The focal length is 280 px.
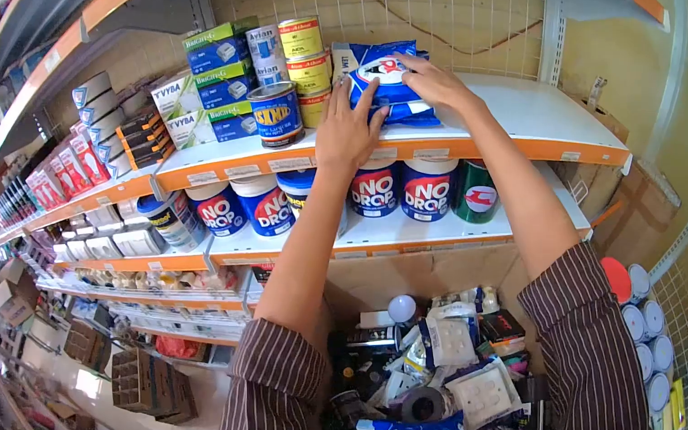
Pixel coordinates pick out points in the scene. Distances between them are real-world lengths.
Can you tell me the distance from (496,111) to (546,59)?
1.114ft

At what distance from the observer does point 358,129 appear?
33.6 cm

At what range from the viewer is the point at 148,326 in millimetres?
1102

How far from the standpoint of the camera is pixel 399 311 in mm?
591

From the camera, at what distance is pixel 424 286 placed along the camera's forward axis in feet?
1.904

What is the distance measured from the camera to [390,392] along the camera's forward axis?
1.686 ft

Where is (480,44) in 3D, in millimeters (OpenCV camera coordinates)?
(343, -448, 560)

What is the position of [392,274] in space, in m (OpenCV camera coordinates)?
(0.097, 0.117, 0.542)

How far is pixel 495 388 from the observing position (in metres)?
0.367

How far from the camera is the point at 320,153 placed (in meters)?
0.341

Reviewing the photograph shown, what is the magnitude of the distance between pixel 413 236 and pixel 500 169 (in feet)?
1.000

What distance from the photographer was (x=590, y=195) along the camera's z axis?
3.329 ft

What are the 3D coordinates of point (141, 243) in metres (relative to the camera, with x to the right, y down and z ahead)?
(-0.504, 0.061, 0.559)

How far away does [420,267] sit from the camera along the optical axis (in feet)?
1.731

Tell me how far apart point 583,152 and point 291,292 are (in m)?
0.764

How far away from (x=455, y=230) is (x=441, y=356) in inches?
9.93
